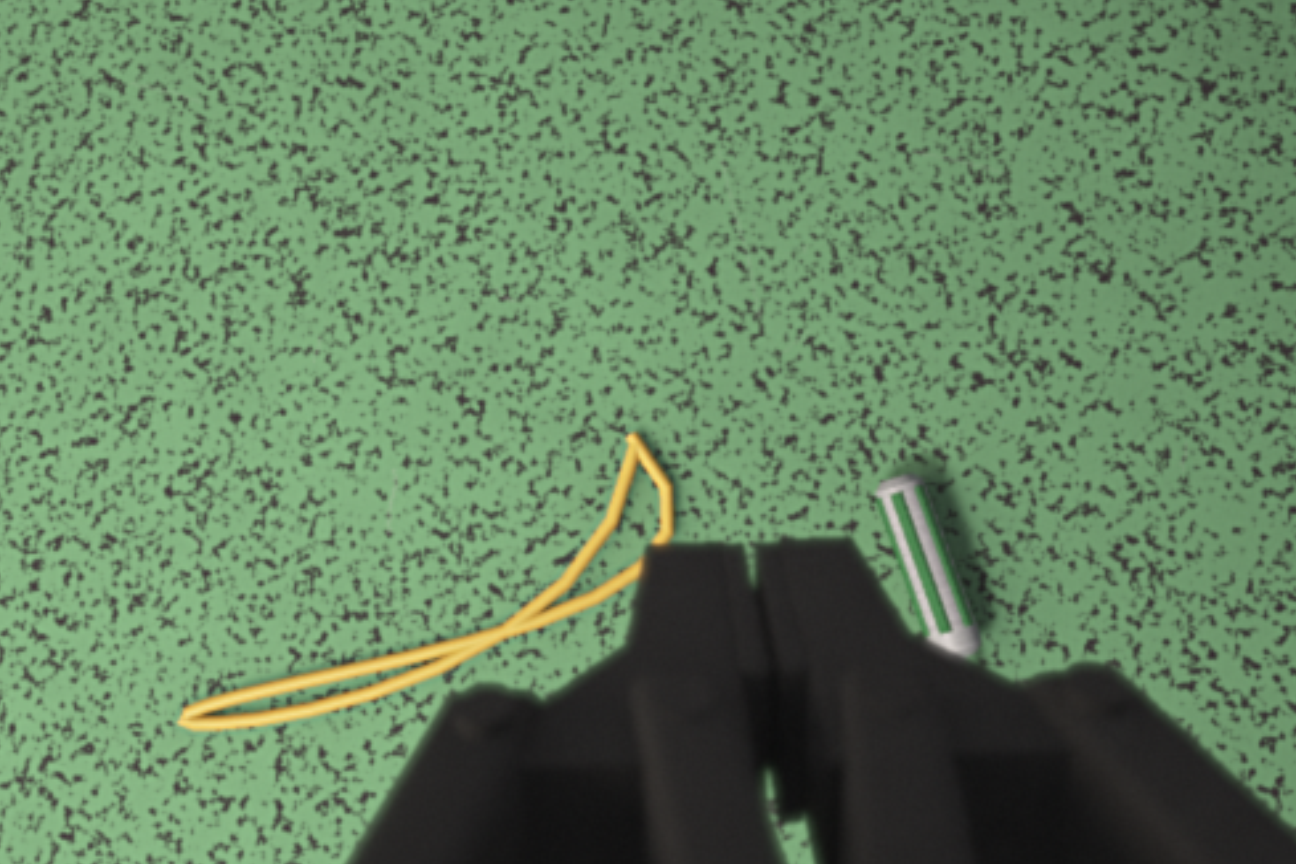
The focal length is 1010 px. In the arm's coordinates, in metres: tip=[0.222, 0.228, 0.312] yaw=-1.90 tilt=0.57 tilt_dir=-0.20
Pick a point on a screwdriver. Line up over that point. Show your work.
Screwdriver: at (928, 563)
Going straight down, the gripper lands at: (737, 542)
Error right in the image: about 0.068 m
Error up in the image: about -0.010 m
Image right, in the arm's axes = (cos(yaw), sin(yaw)) = (cos(-1.90), sin(-1.90)) = (-0.323, -0.946)
Image up, in the arm's axes = (-sin(yaw), cos(yaw)) = (0.946, -0.323)
Move = error right * image right + error up * image up = 0.068 * (-0.323, -0.946) + (-0.010) * (0.946, -0.323) = (-0.031, -0.061) m
Goal = tip + move = (0.222, 0.228) + (-0.031, -0.061) = (0.191, 0.167) m
Length of the move = sqrt((-0.031)^2 + (-0.061)^2) = 0.068 m
Lined up to begin with (within 0.02 m)? 0.068 >= 0.02, so no
